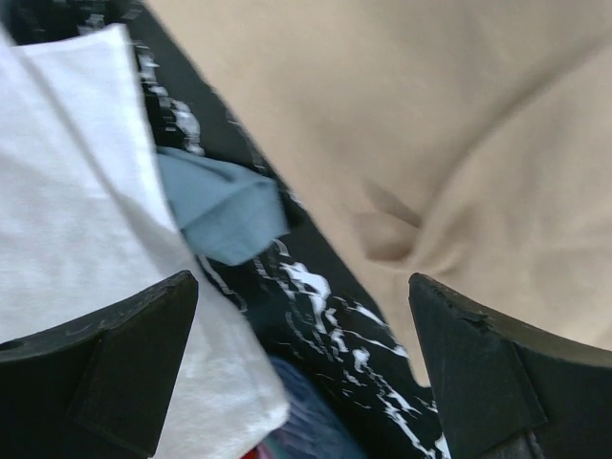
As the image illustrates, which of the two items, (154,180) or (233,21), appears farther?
(154,180)

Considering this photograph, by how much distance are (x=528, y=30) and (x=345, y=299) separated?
17.2cm

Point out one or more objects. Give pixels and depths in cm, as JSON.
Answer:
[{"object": "white cloth", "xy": [86, 191], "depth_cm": 26.7}, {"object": "blue-grey garment", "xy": [215, 206], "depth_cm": 26.4}]

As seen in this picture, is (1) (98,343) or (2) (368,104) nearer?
(1) (98,343)

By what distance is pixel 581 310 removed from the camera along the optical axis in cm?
16.0

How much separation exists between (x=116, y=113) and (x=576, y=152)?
29.3cm

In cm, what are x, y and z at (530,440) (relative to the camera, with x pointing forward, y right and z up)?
(7.1, 4.3, -4.0)

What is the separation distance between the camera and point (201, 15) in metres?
0.225

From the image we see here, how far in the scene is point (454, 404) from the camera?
105mm

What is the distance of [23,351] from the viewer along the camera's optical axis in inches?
2.66

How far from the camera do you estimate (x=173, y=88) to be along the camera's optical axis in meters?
0.269

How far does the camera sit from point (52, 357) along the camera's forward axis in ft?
0.216

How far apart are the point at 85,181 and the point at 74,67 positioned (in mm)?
91

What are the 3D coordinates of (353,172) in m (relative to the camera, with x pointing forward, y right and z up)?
(0.205, 0.025, 0.033)

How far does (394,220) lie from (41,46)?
29.2 cm

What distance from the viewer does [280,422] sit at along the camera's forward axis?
22.1 centimetres

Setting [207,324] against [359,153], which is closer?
[359,153]

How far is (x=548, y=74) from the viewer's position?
0.449ft
